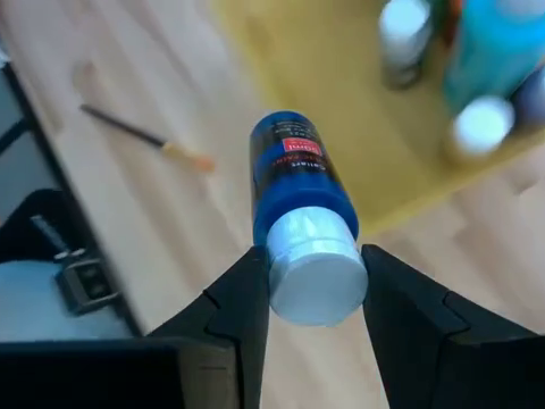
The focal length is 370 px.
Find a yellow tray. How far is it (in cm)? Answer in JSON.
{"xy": [305, 40], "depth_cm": 34.6}
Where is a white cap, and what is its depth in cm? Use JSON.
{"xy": [318, 274], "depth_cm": 9.6}
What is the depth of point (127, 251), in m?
0.396
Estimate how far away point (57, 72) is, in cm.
43.8
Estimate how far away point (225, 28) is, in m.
0.373
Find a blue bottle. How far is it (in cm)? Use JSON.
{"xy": [305, 219], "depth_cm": 10.6}
